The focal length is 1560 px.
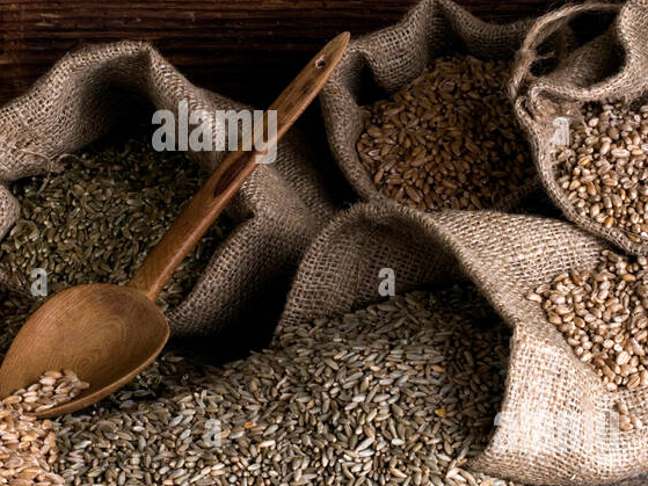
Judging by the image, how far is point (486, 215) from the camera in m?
2.04

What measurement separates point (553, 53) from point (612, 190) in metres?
0.26

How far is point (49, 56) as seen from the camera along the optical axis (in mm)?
2506

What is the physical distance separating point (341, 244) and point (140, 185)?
0.35 metres

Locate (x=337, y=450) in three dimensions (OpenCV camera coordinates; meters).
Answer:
(0.02, 0.24, 1.85)

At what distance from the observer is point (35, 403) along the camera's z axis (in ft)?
6.43

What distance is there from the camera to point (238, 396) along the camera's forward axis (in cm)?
194

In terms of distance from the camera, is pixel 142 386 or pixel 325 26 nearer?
pixel 142 386

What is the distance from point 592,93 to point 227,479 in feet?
2.31

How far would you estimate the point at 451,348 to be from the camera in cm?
197

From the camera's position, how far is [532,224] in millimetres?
2030

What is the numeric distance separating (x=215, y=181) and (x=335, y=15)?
0.53 m

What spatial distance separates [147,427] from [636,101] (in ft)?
2.64

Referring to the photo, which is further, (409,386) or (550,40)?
(550,40)

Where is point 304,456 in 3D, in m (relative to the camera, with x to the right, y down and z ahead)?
(-0.02, 0.25, 1.85)

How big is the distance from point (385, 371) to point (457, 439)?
0.13 meters

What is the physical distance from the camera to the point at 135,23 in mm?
2485

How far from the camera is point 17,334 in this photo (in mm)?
2025

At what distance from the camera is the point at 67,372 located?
6.62 ft

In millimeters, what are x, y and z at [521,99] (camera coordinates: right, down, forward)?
(259, -190, 2071)
